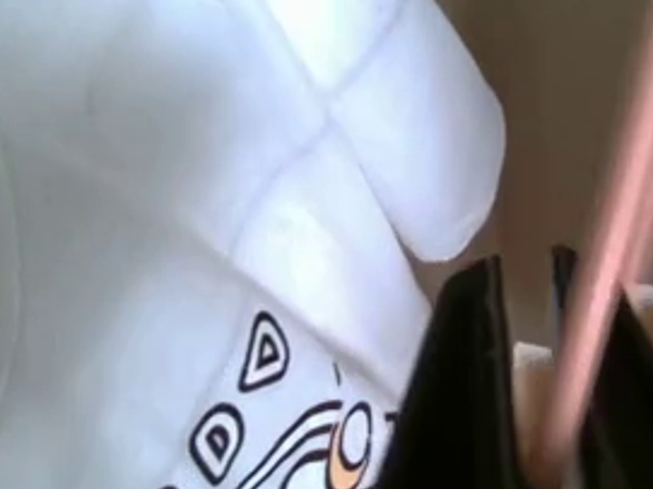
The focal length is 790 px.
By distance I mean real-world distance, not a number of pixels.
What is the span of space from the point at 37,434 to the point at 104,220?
0.06m

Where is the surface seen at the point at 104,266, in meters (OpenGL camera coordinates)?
(-0.062, -0.007, -0.240)

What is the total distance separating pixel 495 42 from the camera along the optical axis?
1.676ft

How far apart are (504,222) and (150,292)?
0.56 m

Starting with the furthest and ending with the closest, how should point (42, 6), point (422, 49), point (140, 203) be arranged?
point (422, 49)
point (140, 203)
point (42, 6)

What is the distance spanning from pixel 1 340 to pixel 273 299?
12.9 cm

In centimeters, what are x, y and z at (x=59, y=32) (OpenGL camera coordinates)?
(-6.4, 5.1, -21.2)

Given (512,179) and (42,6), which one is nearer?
(42,6)

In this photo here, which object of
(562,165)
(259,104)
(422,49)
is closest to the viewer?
(259,104)

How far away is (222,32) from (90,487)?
14.8cm

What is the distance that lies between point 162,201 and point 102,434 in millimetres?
74

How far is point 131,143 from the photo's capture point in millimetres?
242

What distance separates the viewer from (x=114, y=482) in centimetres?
26.3

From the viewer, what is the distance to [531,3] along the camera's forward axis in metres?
0.47

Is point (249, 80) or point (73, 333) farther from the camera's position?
point (249, 80)

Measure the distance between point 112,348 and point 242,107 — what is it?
0.09 metres

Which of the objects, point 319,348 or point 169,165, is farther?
point 319,348

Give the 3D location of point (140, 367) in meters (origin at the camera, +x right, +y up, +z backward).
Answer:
(-0.058, -0.039, -0.262)

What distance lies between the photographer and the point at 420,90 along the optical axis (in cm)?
37.5

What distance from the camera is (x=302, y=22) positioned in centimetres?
30.1

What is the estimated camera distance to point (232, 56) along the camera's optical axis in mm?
273

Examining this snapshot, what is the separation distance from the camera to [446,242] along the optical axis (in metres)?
0.45

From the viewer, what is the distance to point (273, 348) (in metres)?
0.33
